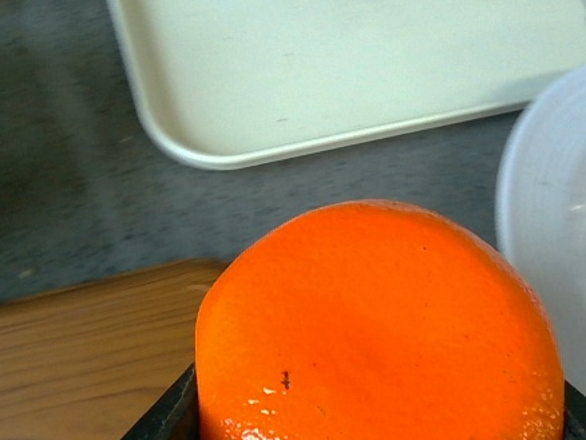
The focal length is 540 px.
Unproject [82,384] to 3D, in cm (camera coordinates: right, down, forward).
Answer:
(-6.8, 5.3, 17.0)

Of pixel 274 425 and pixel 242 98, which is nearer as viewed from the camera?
pixel 274 425

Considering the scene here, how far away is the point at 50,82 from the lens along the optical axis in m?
0.24

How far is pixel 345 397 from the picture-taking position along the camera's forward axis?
0.248ft

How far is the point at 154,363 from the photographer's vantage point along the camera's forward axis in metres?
0.17

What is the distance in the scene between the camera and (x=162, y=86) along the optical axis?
0.24 m

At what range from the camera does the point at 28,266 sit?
0.20m

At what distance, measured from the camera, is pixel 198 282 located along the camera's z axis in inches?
7.48

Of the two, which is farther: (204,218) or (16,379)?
(204,218)

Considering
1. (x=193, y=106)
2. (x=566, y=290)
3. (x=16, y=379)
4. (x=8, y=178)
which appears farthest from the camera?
(x=193, y=106)

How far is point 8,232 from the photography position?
0.20 meters

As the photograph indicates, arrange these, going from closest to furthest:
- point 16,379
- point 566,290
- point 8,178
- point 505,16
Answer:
point 16,379
point 566,290
point 8,178
point 505,16

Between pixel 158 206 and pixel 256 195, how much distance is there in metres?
0.04

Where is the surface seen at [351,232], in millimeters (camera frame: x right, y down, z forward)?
(10, 2, 91)

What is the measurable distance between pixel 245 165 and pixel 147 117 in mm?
45

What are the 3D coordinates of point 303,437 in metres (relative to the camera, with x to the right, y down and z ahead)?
(0.001, 0.031, 0.074)

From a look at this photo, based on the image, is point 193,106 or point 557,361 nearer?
point 557,361

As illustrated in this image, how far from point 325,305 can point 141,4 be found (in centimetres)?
23.5

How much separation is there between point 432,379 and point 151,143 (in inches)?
7.20

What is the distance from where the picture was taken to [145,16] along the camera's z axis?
10.52 inches

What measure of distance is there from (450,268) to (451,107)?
0.617 feet

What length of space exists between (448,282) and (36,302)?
0.494ft

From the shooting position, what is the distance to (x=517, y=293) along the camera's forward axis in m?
0.08
